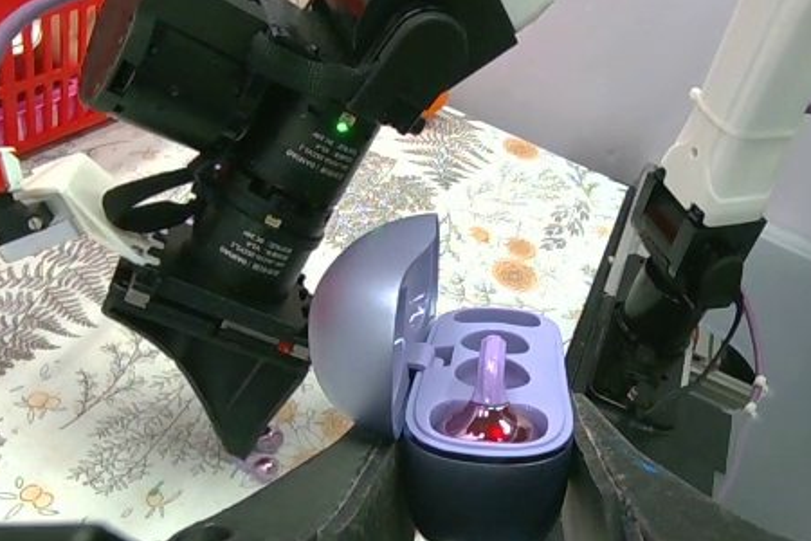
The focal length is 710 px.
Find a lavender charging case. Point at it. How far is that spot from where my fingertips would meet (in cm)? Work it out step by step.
Where the fingertips would meet: at (489, 405), depth ≈ 14.9 cm
Lavender charging case: at (395, 366), depth ≈ 10.2 cm
Ahead = object depth - fingertip depth = 10.2 - 14.9 = -4.7 cm
Right of the fingertips ≈ -1.3 cm
Down from the fingertips ≈ -1.1 cm
Distance = √(ahead² + right² + down²) = √((-4.7)² + (-1.3)² + (-1.1)²) = 5.0 cm
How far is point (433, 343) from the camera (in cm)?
12.6
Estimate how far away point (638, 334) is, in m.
0.563
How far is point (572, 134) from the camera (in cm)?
81.4
